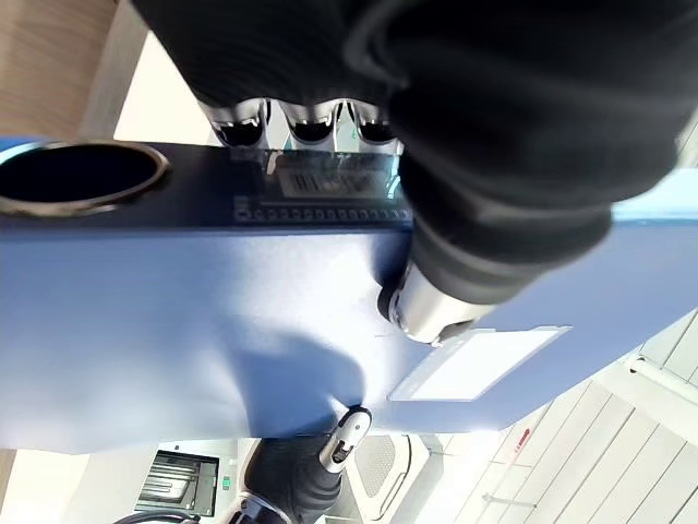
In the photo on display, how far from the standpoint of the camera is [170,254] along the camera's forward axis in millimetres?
88

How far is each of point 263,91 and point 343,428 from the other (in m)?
0.20

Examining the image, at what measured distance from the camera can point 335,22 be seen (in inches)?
1.94

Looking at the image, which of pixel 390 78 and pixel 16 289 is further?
pixel 16 289

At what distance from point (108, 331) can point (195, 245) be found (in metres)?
0.05

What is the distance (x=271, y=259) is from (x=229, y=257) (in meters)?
0.01

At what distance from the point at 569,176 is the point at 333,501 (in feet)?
0.86

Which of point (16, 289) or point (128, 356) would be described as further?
point (128, 356)

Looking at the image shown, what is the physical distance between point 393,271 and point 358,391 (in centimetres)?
10.1

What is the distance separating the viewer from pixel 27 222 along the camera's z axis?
7.9 cm

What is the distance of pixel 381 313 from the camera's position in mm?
128

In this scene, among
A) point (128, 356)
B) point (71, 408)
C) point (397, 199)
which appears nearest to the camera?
point (397, 199)

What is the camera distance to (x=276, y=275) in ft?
0.33

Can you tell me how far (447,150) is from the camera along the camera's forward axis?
5.1cm

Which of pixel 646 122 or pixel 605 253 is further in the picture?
pixel 605 253

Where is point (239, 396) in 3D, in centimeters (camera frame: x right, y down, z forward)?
(-5.9, 6.2, 16.4)

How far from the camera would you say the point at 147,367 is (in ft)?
0.42

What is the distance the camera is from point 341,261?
0.330 feet

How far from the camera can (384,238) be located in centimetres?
9.5

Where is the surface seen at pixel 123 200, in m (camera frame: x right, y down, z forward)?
(-0.062, -0.019, 0.087)

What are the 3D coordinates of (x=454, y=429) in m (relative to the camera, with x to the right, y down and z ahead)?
(0.079, 0.132, 0.276)

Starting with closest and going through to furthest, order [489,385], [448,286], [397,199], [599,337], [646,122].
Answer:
[646,122] < [448,286] < [397,199] < [599,337] < [489,385]

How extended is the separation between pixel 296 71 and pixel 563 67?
0.145 feet
